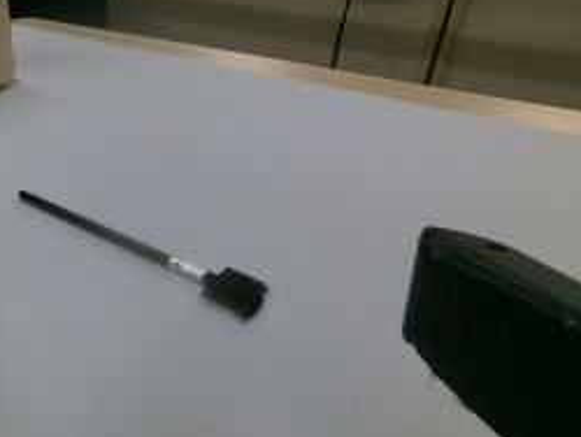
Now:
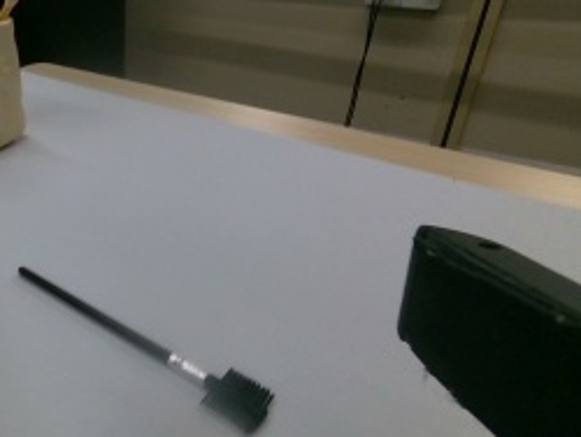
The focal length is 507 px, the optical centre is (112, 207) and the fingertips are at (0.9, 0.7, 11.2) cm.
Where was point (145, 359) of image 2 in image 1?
[145, 263]
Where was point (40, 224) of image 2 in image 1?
[36, 154]
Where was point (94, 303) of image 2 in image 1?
[93, 218]
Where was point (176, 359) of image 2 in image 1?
[176, 261]
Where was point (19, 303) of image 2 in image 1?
[20, 223]
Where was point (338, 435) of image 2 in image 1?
[328, 318]
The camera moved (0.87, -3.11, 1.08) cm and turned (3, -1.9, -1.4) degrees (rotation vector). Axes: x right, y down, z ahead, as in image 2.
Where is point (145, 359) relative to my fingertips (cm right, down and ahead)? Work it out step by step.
Match in image 1: (145, 263)
Lens distortion: small
Without the rotation = (145, 263) rotated by (-3, 1.9, 1.4) degrees = (161, 291)
Disparity in y = 291 − 359 = -68 px
Pixels from centre = 291 − 207 = 84 px
Depth = (focal length × move down − pixels from centre × move ahead) ÷ disparity = (507 × (-3.11) − 84 × 1.08) ÷ (-68) = (-1576.77 − 90.72) ÷ (-68) = -1667.49 ÷ (-68) = 24.5 cm
Right of the camera = (x − centre x) × depth ÷ focal length = (145 − 112) × 24.5 ÷ 507 = 1.6 cm
Down from the camera = (y − centre y) × depth ÷ focal length = (359 − 207) × 24.5 ÷ 507 = 7.3 cm
Offset = (right, down, depth) − fingertips = (1.6, 7.3, 24.5) − (0.9, 0.7, 11.2) = (0.7, 6.6, 13.3) cm
Is that point where the fingertips would close? no
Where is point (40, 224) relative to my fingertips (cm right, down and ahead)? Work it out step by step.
Match in image 1: (36, 154)
Lens distortion: small
Without the rotation = (36, 154) rotated by (-3, 1.9, 1.4) degrees = (54, 179)
Disparity in y = 179 − 224 = -45 px
Pixels from centre = 179 − 207 = -28 px
Depth = (focal length × move down − pixels from centre × move ahead) ÷ disparity = (507 × (-3.11) − (-28) × 1.08) ÷ (-45) = (-1576.77 − (-30.24)) ÷ (-45) = -1546.53 ÷ (-45) = 34.4 cm
Right of the camera = (x − centre x) × depth ÷ focal length = (40 − 112) × 34.4 ÷ 507 = -4.9 cm
Down from the camera = (y − centre y) × depth ÷ focal length = (224 − 207) × 34.4 ÷ 507 = 1.2 cm
Offset = (right, down, depth) − fingertips = (-4.9, 1.2, 34.4) − (0.9, 0.7, 11.2) = (-5.8, 0.5, 23.2) cm
Is that point where the fingertips would close? no
